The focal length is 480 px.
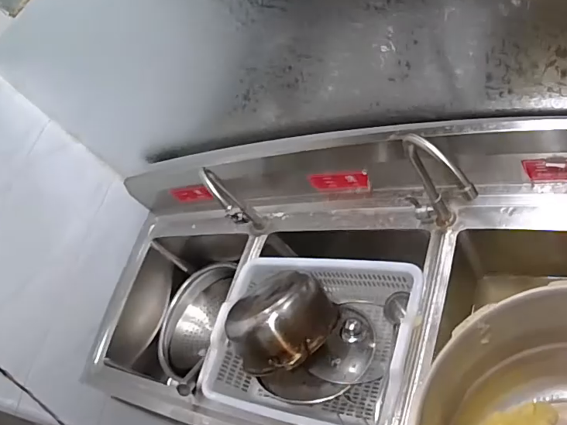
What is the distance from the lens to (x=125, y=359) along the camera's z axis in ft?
4.78

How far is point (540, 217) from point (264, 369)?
58.5 cm

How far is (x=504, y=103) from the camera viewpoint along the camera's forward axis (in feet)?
2.40

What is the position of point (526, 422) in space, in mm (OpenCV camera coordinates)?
(344, 292, 563)

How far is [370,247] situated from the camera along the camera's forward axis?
0.94 meters

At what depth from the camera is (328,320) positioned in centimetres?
90.3

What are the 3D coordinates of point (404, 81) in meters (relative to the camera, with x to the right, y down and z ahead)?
(0.225, -0.257, 0.875)

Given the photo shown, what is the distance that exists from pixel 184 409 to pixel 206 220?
52.5cm

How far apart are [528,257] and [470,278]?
0.16 meters

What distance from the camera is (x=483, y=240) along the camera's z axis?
845 mm

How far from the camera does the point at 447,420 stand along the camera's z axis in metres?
0.50

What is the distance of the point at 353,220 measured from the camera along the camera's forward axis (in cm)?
99.1

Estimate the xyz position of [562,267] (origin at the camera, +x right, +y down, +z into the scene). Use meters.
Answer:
(0.535, 0.091, 0.801)

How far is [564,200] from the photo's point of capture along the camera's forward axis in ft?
2.42

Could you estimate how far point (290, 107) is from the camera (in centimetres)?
102.7
